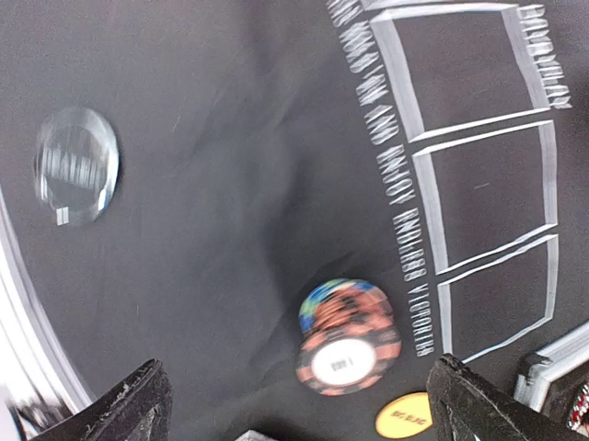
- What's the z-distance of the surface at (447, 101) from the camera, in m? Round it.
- 0.15 metres or so.
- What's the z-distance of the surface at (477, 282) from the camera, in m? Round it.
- 0.17 metres or so.
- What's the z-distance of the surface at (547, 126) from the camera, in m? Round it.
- 0.15 metres or so.
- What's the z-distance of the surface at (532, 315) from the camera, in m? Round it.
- 0.18 metres or so.
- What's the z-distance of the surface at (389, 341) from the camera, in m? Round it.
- 0.13 metres or so.
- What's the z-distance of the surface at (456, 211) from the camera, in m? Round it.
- 0.16 metres or so.
